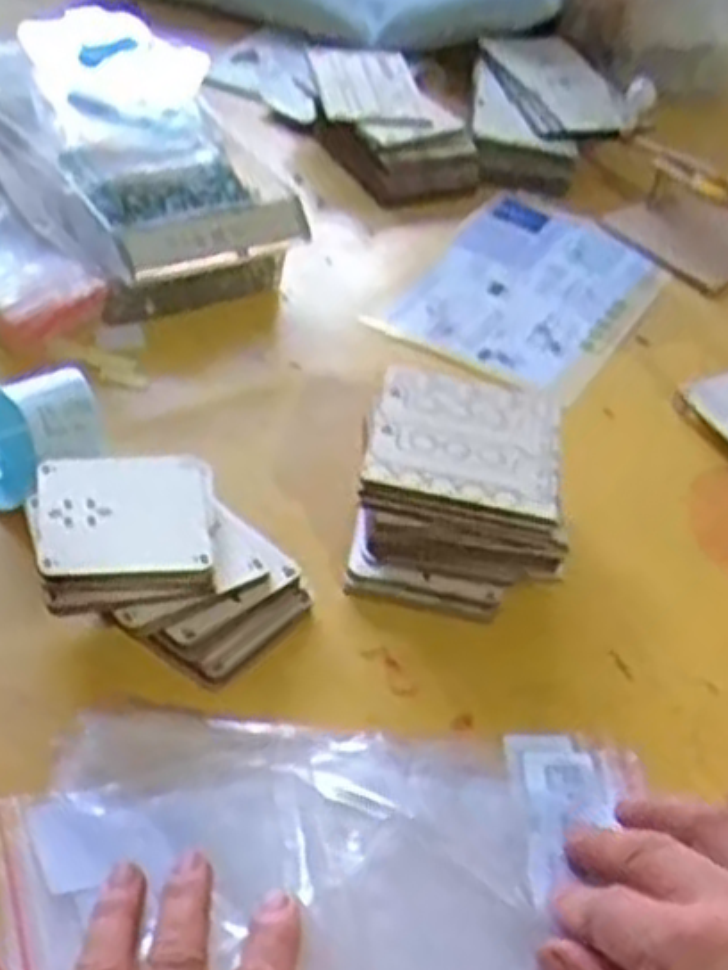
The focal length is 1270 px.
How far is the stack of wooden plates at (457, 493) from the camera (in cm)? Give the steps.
Edges: (457, 376), (457, 613)
True size ≈ 11.6 cm
Apparent size = 613 - 376 = 237 px
Depth = focal length * true size / apparent size = 1270 * 11.6 / 237 = 62.2 cm
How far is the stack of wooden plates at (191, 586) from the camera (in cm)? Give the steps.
Edges: (35, 480), (310, 610)
True size ≈ 13.6 cm
Apparent size = sqrt((310 - 35)^2 + (610 - 480)^2) = 304 px
Depth = focal length * true size / apparent size = 1270 * 13.6 / 304 = 56.8 cm
